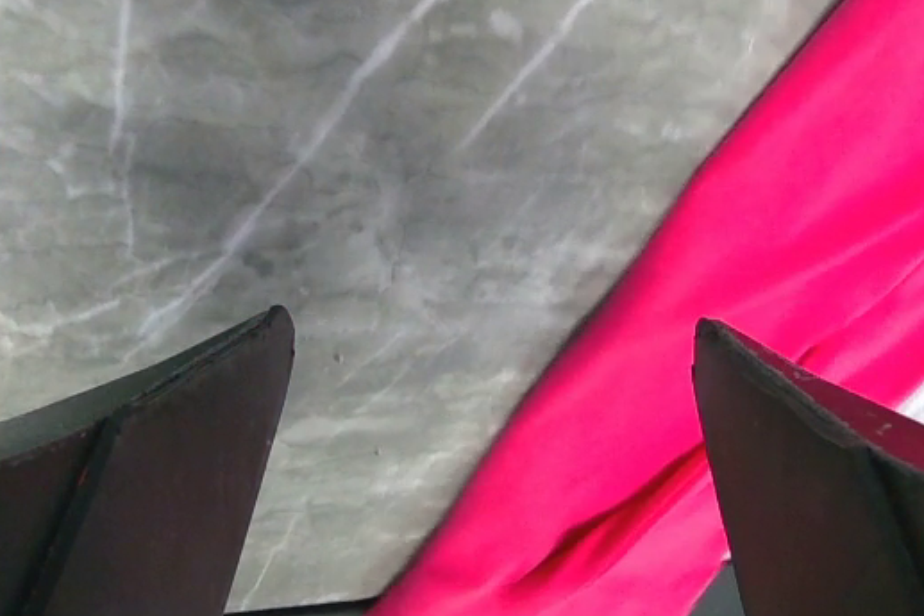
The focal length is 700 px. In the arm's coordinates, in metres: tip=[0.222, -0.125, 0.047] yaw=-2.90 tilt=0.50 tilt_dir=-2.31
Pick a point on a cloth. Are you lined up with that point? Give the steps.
Cloth: pixel (903, 179)
Going straight down, the gripper lands at: (431, 234)
Offset right in the image ~ 0.144 m
Offset up in the image ~ -0.005 m, ignoring height (the point only appears above the landing spot because of the viewpoint)
Image right, in the arm's axes = (cos(yaw), sin(yaw)) = (cos(-2.90), sin(-2.90)) = (-0.971, -0.239)
Image up, in the arm's axes = (-sin(yaw), cos(yaw)) = (0.239, -0.971)
Move = offset right * image right + offset up * image up = 0.144 * (-0.971, -0.239) + (-0.005) * (0.239, -0.971) = (-0.141, -0.030) m
New position = tip + move = (0.222, -0.125) + (-0.141, -0.030) = (0.081, -0.155) m
Distance to move = sqrt((-0.141)**2 + (-0.030)**2) = 0.144 m
Lined up (within 0.02 m)? 0.144 >= 0.02, so no
